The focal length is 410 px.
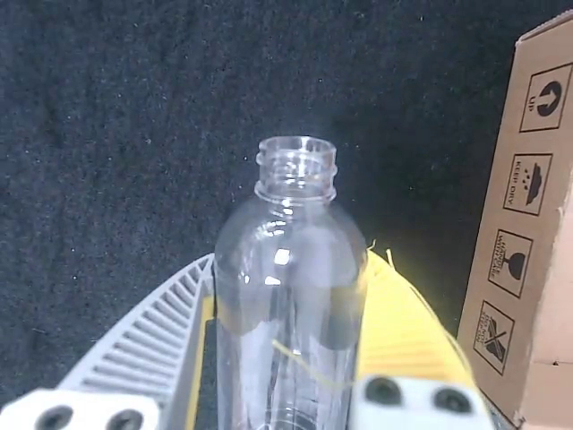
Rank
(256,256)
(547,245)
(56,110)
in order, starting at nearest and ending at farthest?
(256,256), (547,245), (56,110)

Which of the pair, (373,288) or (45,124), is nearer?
(373,288)

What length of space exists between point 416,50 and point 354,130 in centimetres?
4.1

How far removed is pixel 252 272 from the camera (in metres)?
0.109

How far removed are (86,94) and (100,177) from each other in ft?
0.112

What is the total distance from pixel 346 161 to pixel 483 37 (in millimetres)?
77

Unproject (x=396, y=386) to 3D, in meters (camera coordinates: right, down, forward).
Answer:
(0.023, 0.034, 0.078)

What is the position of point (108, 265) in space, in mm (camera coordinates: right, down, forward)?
(-73, 25, 178)

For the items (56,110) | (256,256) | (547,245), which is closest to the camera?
(256,256)

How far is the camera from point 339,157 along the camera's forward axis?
17.6 cm

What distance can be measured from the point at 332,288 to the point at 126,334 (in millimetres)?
52

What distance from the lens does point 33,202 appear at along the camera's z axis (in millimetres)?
173

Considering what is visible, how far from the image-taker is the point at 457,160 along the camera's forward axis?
0.585ft

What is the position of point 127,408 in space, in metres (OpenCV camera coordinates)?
(-0.026, 0.035, 0.071)

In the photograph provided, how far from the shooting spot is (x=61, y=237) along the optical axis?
0.175 meters

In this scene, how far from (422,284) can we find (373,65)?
9.9 cm

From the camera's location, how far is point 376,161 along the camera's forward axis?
17.7 centimetres

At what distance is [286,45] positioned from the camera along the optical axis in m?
0.169

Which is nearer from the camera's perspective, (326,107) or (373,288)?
(373,288)

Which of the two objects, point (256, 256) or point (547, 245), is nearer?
point (256, 256)

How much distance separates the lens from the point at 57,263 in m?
0.177

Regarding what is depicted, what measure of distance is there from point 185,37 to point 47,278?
0.119m

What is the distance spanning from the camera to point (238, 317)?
0.111 metres
